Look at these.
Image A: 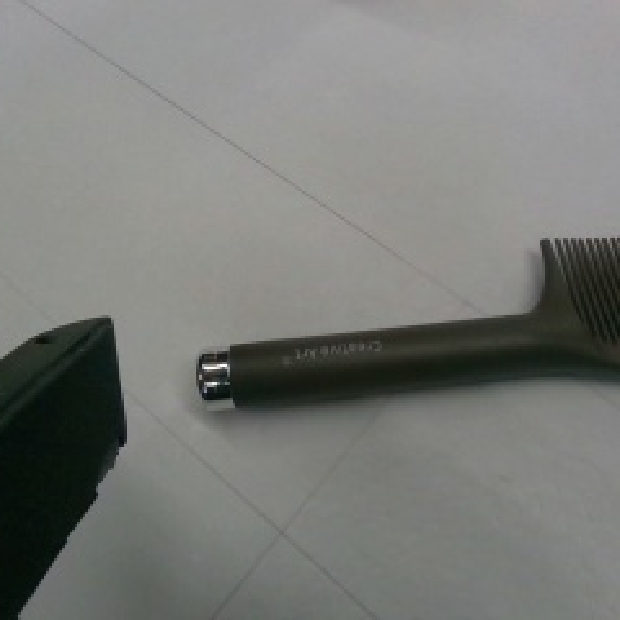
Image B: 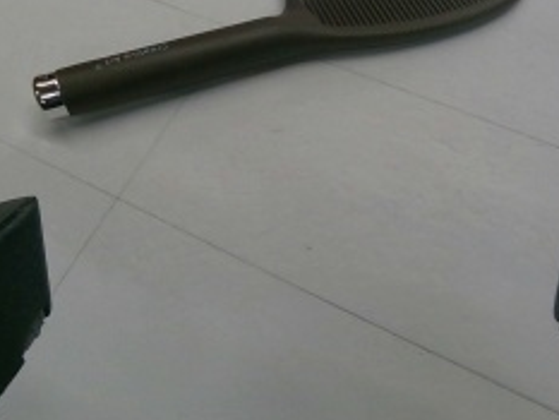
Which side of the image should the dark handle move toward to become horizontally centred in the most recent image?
right
